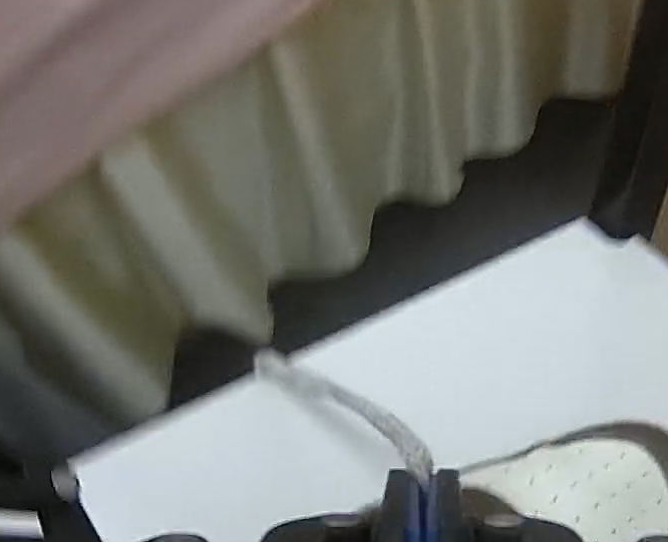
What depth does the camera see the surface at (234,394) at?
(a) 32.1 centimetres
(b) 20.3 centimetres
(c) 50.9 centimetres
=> (a)
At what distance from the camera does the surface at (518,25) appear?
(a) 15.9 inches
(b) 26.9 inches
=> (b)
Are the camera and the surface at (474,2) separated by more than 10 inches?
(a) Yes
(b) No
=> (a)
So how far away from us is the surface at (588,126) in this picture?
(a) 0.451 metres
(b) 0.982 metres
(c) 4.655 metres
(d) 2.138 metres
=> (b)
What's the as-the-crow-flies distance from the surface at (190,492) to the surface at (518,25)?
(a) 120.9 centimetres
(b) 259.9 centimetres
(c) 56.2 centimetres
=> (c)
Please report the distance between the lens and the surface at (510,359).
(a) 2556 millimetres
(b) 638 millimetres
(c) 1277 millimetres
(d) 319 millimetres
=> (d)
